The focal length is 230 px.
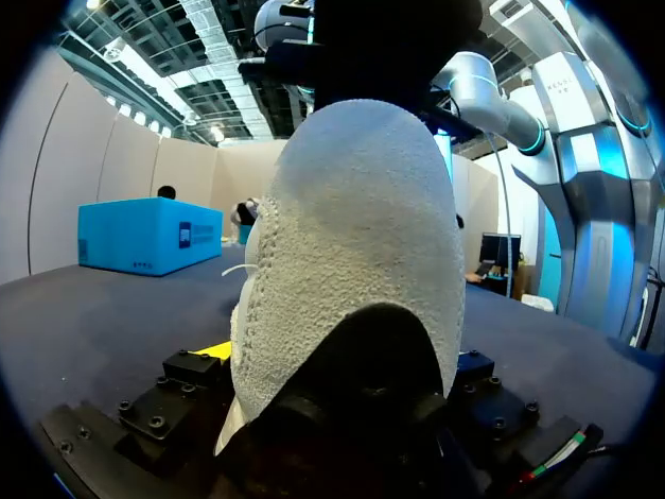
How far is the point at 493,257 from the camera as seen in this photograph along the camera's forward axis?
204.6 centimetres

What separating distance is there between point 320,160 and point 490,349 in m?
0.208

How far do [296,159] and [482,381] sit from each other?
10.8 centimetres

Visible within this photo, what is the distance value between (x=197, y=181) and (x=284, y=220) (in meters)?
2.760

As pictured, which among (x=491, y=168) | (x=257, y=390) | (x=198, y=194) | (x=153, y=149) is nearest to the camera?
(x=257, y=390)

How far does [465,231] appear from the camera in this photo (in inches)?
86.37

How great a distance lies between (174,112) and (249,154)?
4247mm

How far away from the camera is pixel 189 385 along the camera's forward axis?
0.059m

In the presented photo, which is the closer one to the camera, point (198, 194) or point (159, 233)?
point (159, 233)

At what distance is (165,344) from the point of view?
12.7cm

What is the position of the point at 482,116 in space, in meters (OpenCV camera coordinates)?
(0.324, -0.292, 0.342)

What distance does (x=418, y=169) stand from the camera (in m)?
0.062

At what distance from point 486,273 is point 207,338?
2422mm

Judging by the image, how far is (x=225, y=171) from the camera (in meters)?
2.346

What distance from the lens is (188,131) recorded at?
14.774 ft

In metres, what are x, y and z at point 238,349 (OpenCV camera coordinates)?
(-0.030, 0.031, 0.061)

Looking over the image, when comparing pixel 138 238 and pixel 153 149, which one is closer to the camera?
pixel 138 238

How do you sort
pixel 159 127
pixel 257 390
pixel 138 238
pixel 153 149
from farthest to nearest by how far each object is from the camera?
pixel 159 127 > pixel 153 149 > pixel 138 238 > pixel 257 390

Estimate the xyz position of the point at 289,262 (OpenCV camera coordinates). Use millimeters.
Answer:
(-12, 4, 60)

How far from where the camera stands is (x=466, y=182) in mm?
2149

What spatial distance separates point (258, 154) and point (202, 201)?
2.818 feet

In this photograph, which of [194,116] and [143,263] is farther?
[194,116]

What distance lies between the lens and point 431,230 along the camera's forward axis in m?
0.061
